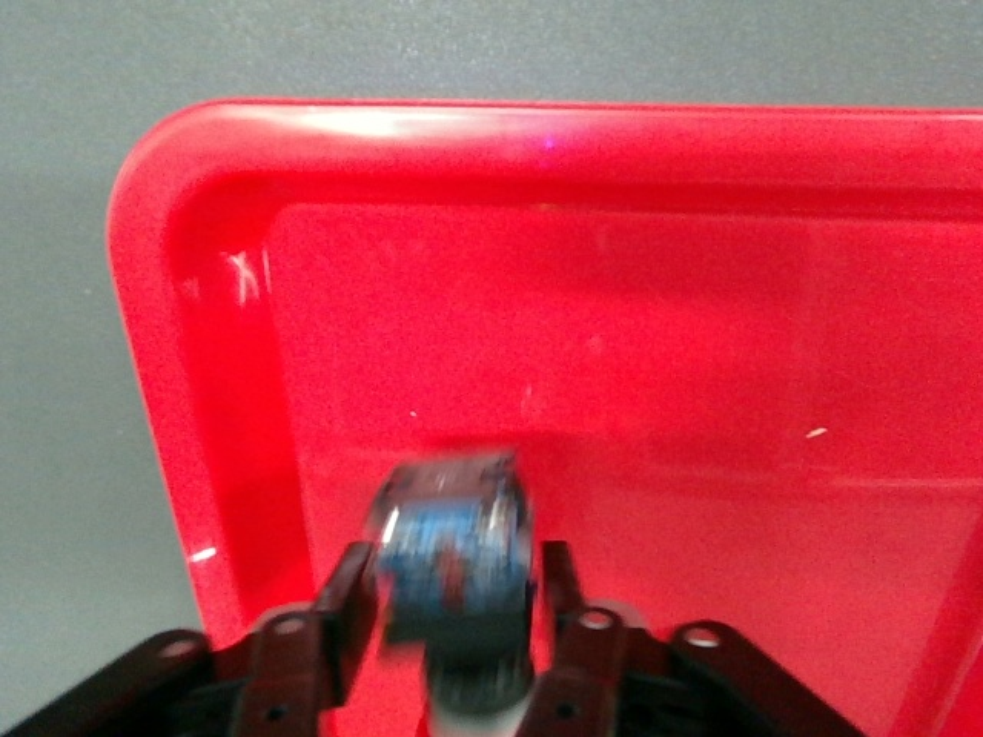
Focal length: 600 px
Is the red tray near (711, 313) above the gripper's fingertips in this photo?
Yes

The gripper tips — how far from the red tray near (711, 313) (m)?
Approximately 0.102 metres

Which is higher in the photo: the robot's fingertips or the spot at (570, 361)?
The spot at (570, 361)

